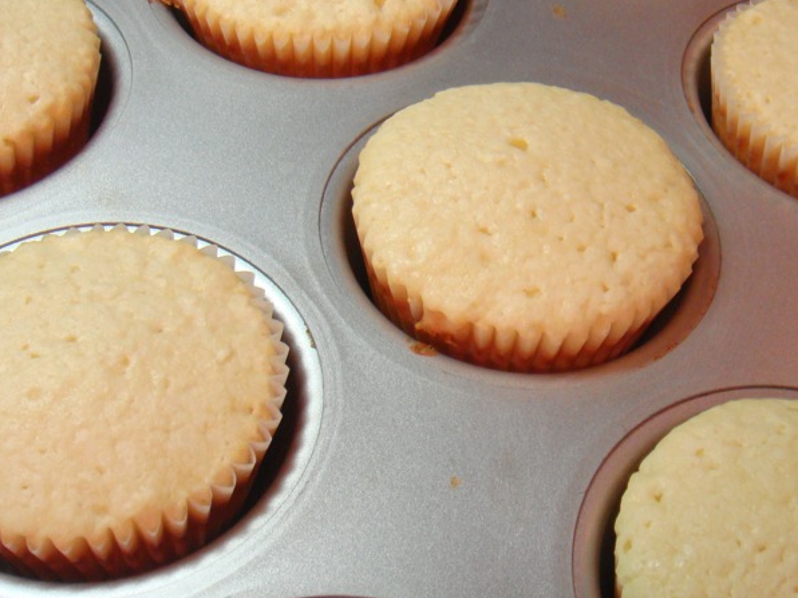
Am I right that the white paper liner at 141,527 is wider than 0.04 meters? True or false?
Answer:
True.
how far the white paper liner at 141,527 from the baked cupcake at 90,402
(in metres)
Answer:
Approximately 0.024 meters.
